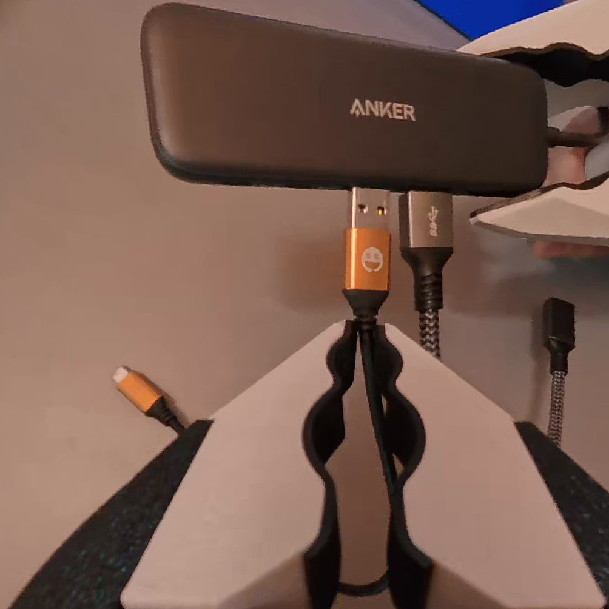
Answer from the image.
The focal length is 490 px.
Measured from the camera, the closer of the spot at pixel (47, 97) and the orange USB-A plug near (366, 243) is the orange USB-A plug near (366, 243).
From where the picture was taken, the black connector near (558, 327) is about 0.269m away.
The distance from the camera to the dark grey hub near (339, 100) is 0.136m.
